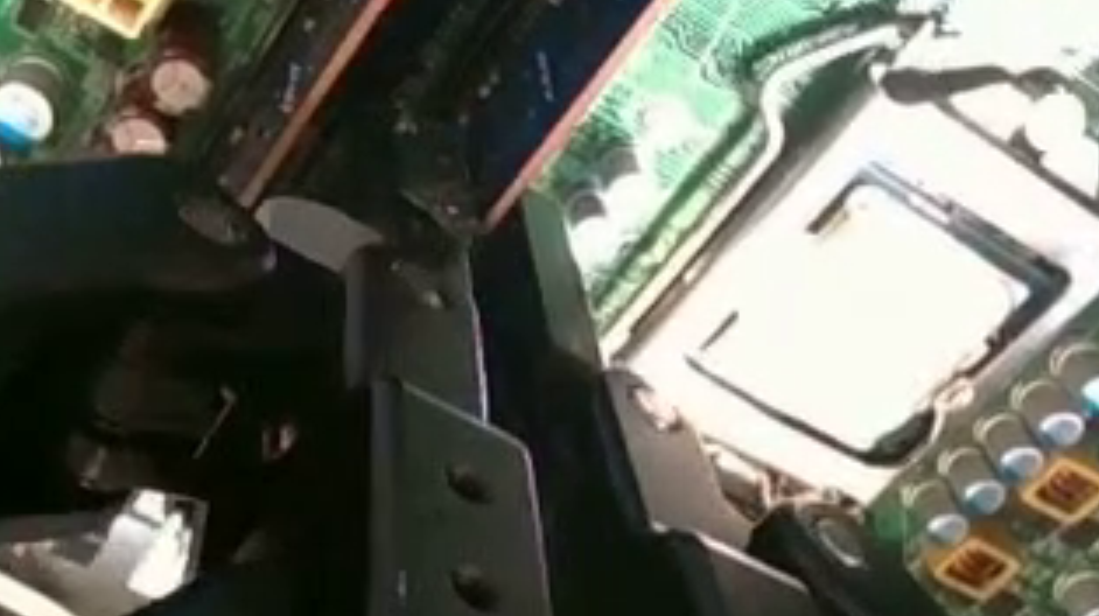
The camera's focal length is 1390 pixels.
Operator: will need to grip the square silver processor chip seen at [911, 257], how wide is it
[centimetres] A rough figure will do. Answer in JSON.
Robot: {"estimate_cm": 5}
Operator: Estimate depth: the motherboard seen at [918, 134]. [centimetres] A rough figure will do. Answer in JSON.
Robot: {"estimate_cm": 17}
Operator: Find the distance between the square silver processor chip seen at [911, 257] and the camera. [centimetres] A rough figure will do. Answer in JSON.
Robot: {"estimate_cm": 18}
